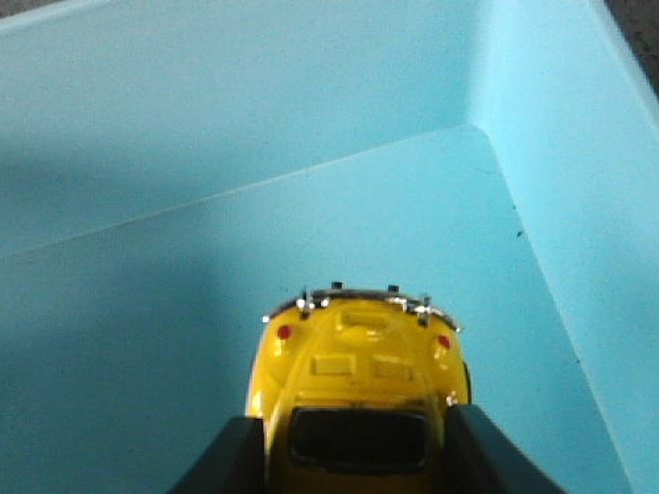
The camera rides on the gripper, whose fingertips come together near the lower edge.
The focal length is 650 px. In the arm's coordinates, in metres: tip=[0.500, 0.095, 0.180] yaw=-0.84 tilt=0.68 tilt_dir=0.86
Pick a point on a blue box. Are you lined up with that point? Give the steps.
Blue box: pixel (167, 164)
Spot straight below the gripper: (369, 475)
Error right in the image ≈ -0.086 m
Error up in the image ≈ 0.114 m
Image right, in the arm's axes = (cos(yaw), sin(yaw)) = (cos(-0.84), sin(-0.84)) = (0.667, -0.745)
Image up, in the arm's axes = (-sin(yaw), cos(yaw)) = (0.745, 0.667)
Move = error right × image right + error up × image up = -0.086 × (0.667, -0.745) + 0.114 × (0.745, 0.667) = (0.028, 0.140) m
New position = tip + move = (0.500, 0.095) + (0.028, 0.140) = (0.528, 0.235) m
Length of the move = √(0.028² + 0.140²) = 0.143 m
Lined up (within 0.02 m)? 0.143 ≥ 0.02, so no
